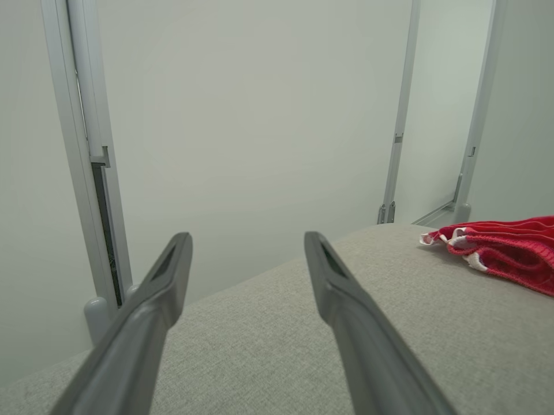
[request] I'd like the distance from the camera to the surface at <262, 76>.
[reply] 629 mm
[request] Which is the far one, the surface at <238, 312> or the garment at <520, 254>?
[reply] the garment at <520, 254>
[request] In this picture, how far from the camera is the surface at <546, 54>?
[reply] 905 mm
